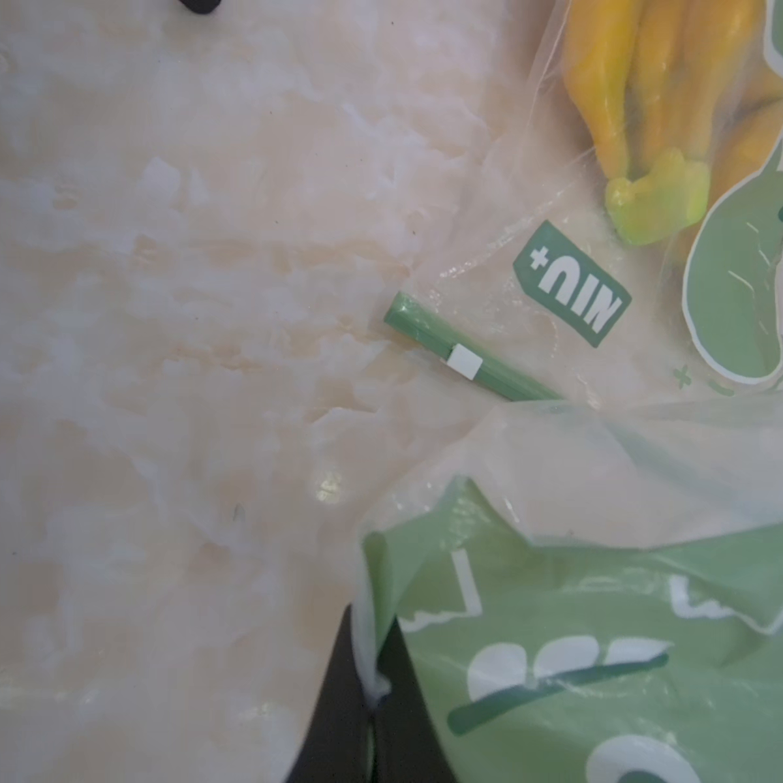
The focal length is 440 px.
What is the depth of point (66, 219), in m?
0.146
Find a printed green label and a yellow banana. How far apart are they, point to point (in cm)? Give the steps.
Printed green label: pixel (561, 275), depth: about 17.9 cm
Yellow banana: pixel (600, 30), depth: about 20.0 cm
Difference across the image: about 11.3 cm
Depth difference = 20.0 - 17.9 = 2.1 cm
Straight-line distance = sqrt(difference across the image^2 + depth difference^2) = sqrt(11.3^2 + 2.1^2) = 11.5 cm
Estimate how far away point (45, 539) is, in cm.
12.8
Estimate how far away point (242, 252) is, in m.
0.165
